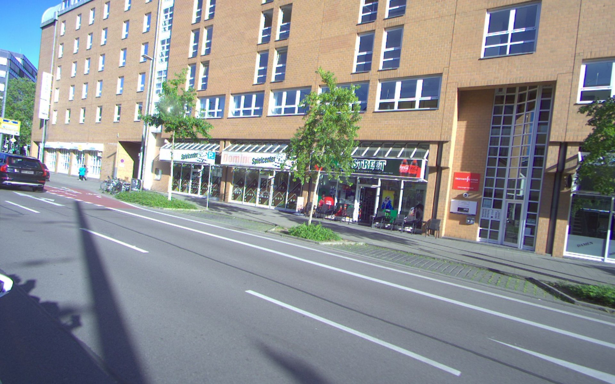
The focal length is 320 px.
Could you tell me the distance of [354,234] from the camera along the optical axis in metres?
14.6

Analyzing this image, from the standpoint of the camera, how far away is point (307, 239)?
463 inches

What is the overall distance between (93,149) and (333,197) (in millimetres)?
28423

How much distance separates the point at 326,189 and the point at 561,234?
1188 cm

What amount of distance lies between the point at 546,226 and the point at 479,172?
367cm

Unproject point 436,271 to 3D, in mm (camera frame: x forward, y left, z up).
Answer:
(9249, -3719, -1999)

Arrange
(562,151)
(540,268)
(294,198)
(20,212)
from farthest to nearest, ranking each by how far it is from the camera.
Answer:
(294,198)
(562,151)
(540,268)
(20,212)

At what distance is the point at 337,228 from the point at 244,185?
1014 cm

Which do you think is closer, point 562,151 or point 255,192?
point 562,151

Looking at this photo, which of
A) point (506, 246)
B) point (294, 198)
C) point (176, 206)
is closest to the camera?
point (506, 246)

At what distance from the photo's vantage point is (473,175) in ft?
52.5

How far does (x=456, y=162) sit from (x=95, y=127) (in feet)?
120

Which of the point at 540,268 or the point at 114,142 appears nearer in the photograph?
the point at 540,268

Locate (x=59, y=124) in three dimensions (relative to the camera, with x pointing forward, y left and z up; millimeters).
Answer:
(39753, 31339, 9173)

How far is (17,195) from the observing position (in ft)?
48.2

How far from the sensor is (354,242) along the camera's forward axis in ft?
41.2

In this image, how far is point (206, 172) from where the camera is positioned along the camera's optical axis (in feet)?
106

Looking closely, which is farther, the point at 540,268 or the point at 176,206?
the point at 176,206

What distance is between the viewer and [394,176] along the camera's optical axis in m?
16.3

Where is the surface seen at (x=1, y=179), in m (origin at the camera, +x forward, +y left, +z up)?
(14.57, 14.17, 0.92)

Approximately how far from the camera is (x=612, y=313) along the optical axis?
6828mm

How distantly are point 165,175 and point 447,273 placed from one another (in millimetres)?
26465

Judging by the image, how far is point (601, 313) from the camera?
6.87m
